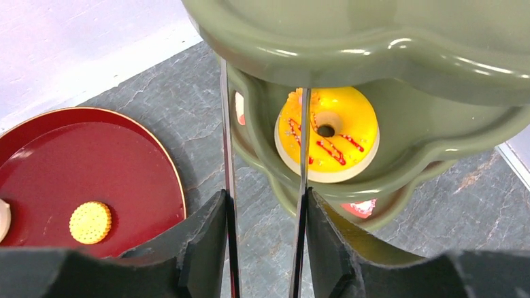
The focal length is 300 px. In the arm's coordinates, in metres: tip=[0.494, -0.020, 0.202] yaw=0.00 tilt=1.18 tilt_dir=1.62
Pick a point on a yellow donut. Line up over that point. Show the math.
Yellow donut: at (335, 133)
Spot straight below the gripper: (286, 227)
Error right in the picture ≈ 0.041 m
Error up in the picture ≈ 0.049 m
Picture right, in the arm's axes = (cos(yaw), sin(yaw)) = (cos(0.00), sin(0.00)) = (1.000, 0.000)
Picture up, in the arm's axes = (-sin(yaw), cos(yaw)) = (0.000, 1.000)
Move = error right · picture right + error up · picture up = 0.041 · (1.000, 0.000) + 0.049 · (0.000, 1.000) = (0.041, 0.049) m
Target = tip + move = (0.494, -0.020) + (0.041, 0.049) = (0.535, 0.029) m
Length of the move = √(0.041² + 0.049²) = 0.064 m
Lined up before the move (within 0.02 m)? 0.064 ≥ 0.02, so no
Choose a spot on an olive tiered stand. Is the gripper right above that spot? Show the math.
Olive tiered stand: at (364, 41)
Spot straight below the gripper: (286, 227)
Error right in the picture ≈ 0.039 m
Error up in the picture ≈ 0.038 m
Picture right, in the arm's axes = (cos(yaw), sin(yaw)) = (cos(0.00), sin(0.00)) = (1.000, 0.000)
Picture up, in the arm's axes = (-sin(yaw), cos(yaw)) = (0.000, 1.000)
Move = error right · picture right + error up · picture up = 0.039 · (1.000, 0.000) + 0.038 · (0.000, 1.000) = (0.039, 0.038) m
Target = tip + move = (0.494, -0.020) + (0.039, 0.038) = (0.533, 0.018) m
Length of the move = √(0.039² + 0.038²) = 0.054 m
Lined up (within 0.02 m)? 0.054 ≥ 0.02, so no
